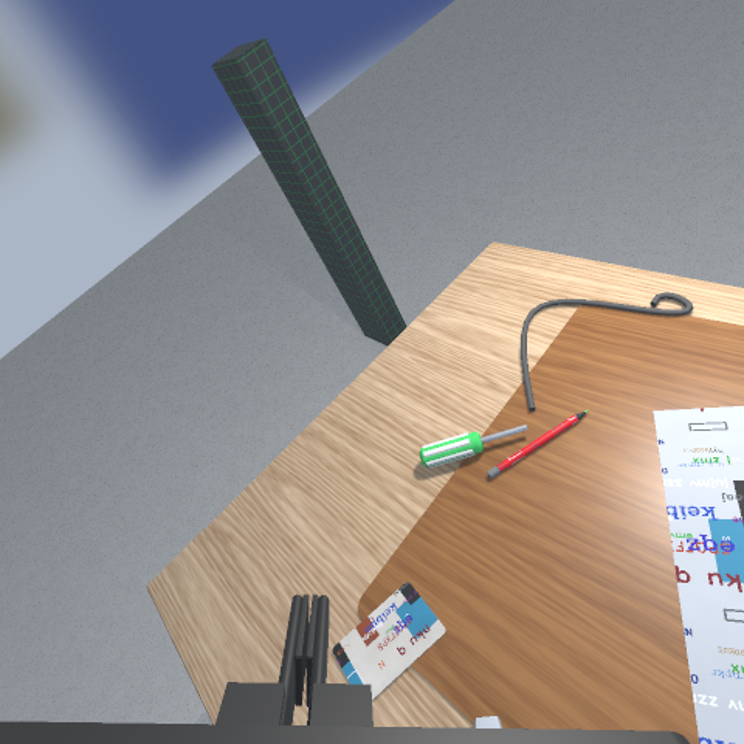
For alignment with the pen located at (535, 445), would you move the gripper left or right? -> Relative to the end effector, the pen located at (535, 445) falls on the right.
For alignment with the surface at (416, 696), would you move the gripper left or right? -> Relative to the end effector, the surface at (416, 696) falls on the right.
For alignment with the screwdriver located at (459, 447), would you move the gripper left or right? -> Relative to the end effector, the screwdriver located at (459, 447) falls on the right.
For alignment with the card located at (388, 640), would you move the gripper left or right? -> Relative to the end effector, the card located at (388, 640) falls on the right.
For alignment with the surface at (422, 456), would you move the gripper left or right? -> Relative to the end effector, the surface at (422, 456) falls on the right.
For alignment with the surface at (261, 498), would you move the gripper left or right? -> Relative to the end effector, the surface at (261, 498) falls on the left.
